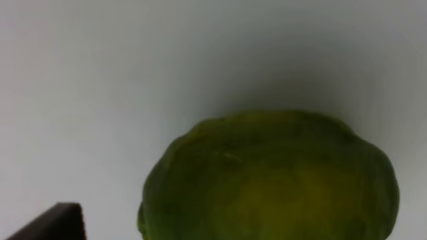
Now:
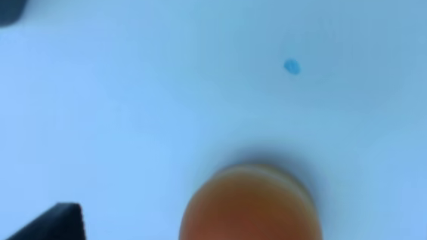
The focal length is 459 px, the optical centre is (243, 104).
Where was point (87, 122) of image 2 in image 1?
out of view
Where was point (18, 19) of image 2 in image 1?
out of view
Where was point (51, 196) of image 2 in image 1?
out of view
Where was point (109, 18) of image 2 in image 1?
out of view
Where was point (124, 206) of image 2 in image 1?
out of view
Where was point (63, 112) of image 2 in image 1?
out of view
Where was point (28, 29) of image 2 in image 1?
out of view
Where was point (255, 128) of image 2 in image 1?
out of view
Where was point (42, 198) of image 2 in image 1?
out of view
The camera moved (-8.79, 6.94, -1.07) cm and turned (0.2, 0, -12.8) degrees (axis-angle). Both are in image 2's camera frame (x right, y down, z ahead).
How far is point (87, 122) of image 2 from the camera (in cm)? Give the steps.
Match in image 1: out of view, so can't triangulate
Estimated depth ≈ 23.4 cm
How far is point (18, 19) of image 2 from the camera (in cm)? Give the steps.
Match in image 1: out of view, so can't triangulate
Estimated depth ≈ 22.2 cm
